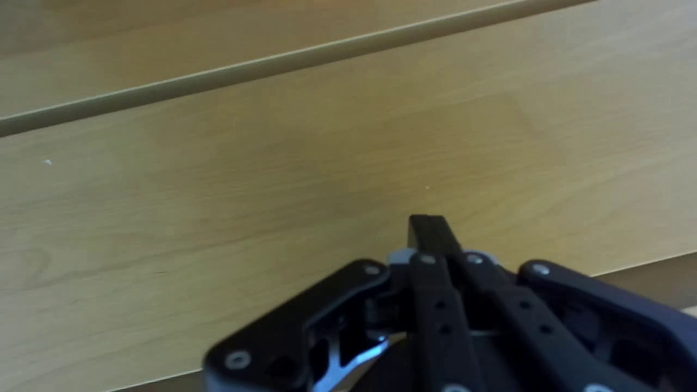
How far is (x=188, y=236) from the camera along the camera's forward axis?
230mm

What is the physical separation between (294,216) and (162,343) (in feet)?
0.320

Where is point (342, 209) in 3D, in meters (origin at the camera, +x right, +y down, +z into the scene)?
(-0.005, 0.007, 0.231)

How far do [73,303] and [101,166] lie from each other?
81mm

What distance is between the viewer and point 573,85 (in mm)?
246

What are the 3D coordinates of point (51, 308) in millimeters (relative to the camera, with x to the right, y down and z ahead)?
(-167, 62, 223)

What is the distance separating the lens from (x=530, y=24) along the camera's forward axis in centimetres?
25.7

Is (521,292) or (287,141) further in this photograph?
(287,141)

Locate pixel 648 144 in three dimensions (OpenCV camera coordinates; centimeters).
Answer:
(17.4, -3.1, 23.4)

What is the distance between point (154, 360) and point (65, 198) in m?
0.112

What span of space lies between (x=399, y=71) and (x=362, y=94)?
2.8 centimetres

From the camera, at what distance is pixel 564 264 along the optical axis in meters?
0.216

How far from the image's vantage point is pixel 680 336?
0.091 meters

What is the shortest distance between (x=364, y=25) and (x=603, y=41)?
0.496 ft

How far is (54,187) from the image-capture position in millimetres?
241

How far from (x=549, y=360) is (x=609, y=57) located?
0.244 m

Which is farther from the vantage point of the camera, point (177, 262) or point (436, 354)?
point (177, 262)

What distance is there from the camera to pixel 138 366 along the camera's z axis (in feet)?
0.699

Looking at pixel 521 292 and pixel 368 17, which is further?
pixel 368 17

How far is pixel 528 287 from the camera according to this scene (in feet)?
0.379

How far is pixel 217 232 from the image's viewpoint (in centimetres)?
23.0
